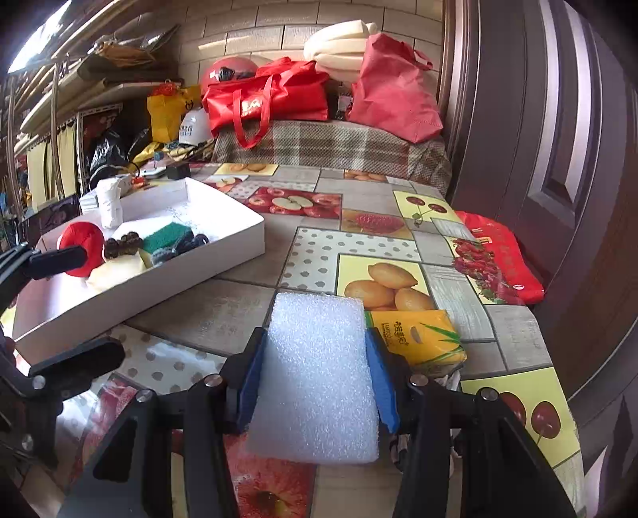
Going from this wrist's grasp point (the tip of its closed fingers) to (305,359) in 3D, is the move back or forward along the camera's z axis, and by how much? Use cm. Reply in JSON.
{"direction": "back", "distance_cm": 2.2}

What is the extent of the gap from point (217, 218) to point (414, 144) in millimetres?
539

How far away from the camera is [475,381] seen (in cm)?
15.1

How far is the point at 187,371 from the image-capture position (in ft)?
0.492

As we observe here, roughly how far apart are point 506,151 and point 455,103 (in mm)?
221

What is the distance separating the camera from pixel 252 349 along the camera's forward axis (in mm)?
98

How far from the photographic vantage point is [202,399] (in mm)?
66

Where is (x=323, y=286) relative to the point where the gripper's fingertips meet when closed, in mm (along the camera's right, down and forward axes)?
(6, -21, 112)

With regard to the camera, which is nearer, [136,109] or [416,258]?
[416,258]

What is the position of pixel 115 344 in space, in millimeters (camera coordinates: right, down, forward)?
(-89, 33, 79)

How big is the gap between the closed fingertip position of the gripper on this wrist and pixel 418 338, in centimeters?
7.5

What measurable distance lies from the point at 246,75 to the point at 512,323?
3.301ft

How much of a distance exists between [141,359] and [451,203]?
790 millimetres

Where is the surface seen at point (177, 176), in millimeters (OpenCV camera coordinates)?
(-341, -232, 506)

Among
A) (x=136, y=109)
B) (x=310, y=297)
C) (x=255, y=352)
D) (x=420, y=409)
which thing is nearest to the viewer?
(x=420, y=409)

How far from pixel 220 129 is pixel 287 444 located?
2.759 ft

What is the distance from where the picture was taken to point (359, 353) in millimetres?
110

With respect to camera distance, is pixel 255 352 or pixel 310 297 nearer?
pixel 255 352

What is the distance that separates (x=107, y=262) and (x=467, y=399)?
30.8 cm

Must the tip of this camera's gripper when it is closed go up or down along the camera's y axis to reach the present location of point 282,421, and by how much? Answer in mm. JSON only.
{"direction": "down", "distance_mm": 24}

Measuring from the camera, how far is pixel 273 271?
25.4 cm

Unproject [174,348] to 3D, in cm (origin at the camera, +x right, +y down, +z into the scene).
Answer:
(-11.0, 6.1, 16.3)

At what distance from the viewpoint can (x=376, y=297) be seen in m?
0.232

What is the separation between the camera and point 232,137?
0.694 meters

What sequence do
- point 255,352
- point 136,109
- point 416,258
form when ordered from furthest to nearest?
point 136,109 → point 416,258 → point 255,352

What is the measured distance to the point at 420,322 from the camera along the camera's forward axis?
168 mm
